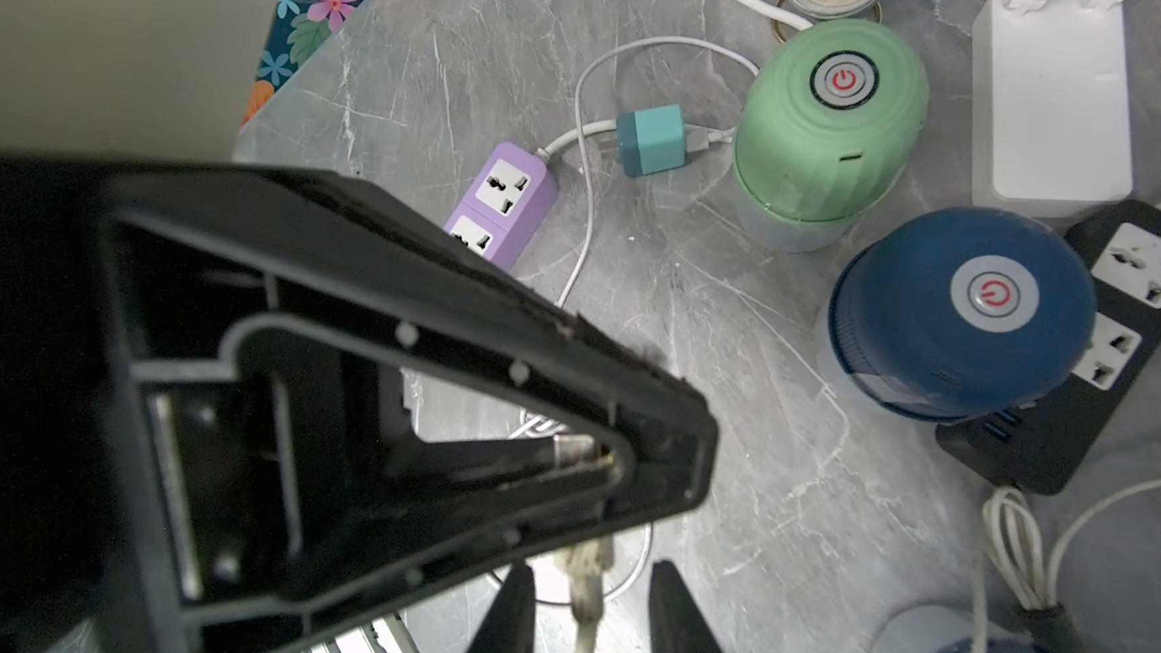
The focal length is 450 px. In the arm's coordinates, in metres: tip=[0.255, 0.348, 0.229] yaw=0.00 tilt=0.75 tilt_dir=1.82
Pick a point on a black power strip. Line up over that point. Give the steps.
Black power strip: pixel (1026, 441)
Going straight down, the gripper lands at: (652, 501)
Gap right in the picture ≈ 0.196 m
Gap up in the picture ≈ 0.034 m
Picture right, in the arm's axes = (cos(yaw), sin(yaw)) = (cos(0.00), sin(0.00)) = (1.000, 0.000)
Picture up, in the arm's axes = (-sin(yaw), cos(yaw)) = (0.000, 1.000)
Move = gap right × picture right + gap up × picture up = 0.196 × (1.000, 0.000) + 0.034 × (0.000, 1.000) = (0.196, 0.034) m
New position = tip + move = (0.255, 0.348) + (0.196, 0.034) = (0.451, 0.382) m
Distance to move = √(0.196² + 0.034²) = 0.199 m
Lined up already (within 0.02 m)? 0.199 ≥ 0.02, so no
